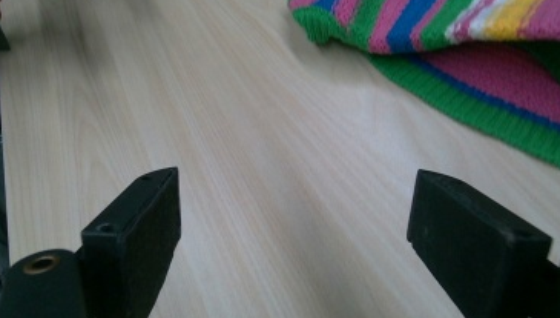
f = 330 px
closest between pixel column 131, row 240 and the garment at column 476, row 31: pixel column 131, row 240
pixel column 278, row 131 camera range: 21 cm
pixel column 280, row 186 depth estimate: 19 cm
